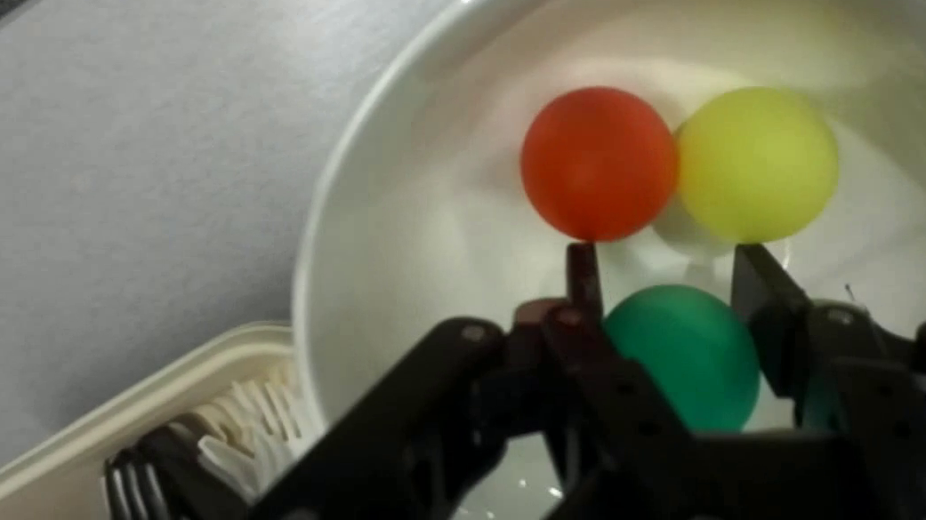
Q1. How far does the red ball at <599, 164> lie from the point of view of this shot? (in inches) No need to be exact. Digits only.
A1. 6

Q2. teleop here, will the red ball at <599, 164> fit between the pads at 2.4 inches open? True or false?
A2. true

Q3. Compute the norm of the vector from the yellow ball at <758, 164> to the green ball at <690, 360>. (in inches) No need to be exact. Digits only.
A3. 2

